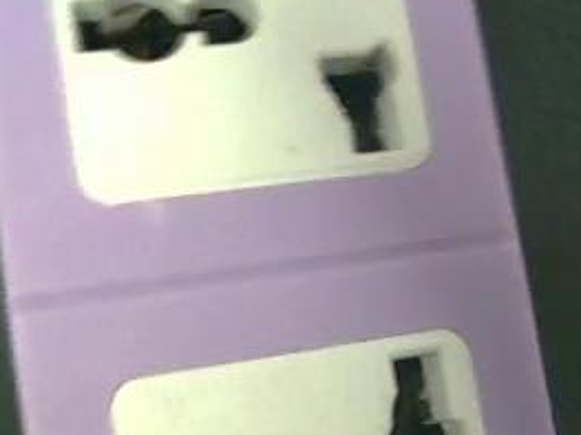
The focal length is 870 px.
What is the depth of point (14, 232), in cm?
7.6
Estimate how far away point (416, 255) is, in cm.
8.4
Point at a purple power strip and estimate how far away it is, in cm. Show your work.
Pixel: (140, 290)
Opposite edges: (12, 331), (519, 256)
Apparent span = sqrt((519 - 12)^2 + (331 - 256)^2) = 513 px
Actual span ≈ 4.9 cm
Depth = focal length * actual span / apparent span = 870 * 4.9 / 513 = 8.3 cm
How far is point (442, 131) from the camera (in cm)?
8.6
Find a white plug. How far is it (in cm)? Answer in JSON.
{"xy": [233, 27], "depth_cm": 8.4}
